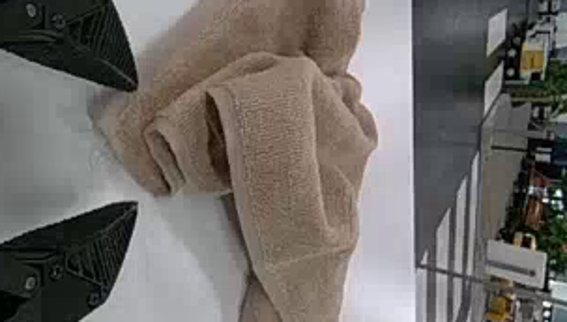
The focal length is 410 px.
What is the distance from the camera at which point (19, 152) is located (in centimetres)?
19.3

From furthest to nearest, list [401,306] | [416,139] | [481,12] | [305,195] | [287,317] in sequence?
[481,12] > [416,139] > [401,306] > [287,317] > [305,195]

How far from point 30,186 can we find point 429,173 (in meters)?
4.120

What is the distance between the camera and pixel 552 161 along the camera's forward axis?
1247.5 cm

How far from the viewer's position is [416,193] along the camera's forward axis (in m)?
3.719

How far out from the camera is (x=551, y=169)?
12.460 metres

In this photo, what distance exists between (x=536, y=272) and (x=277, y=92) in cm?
790.0

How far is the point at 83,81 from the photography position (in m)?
0.211

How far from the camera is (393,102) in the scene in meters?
0.537

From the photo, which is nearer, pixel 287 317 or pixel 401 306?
pixel 287 317

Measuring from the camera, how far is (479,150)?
6.309 metres

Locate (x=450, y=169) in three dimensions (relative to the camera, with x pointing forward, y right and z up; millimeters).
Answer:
(4704, 1929, -94)

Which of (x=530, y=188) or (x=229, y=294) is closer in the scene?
(x=229, y=294)

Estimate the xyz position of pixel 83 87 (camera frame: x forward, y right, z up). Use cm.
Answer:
(21.2, -10.6, 3.9)

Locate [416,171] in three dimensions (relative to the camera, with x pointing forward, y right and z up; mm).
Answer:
(3650, 1192, -90)

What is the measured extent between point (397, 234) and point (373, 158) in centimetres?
16.7

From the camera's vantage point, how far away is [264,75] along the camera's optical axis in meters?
0.229

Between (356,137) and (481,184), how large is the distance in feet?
23.361

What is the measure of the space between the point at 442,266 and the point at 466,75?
2.351 m

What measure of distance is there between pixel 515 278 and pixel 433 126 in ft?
14.609

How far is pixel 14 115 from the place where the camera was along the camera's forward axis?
190 mm

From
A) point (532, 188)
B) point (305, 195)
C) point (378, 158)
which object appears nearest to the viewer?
point (305, 195)

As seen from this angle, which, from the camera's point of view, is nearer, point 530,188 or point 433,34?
point 433,34
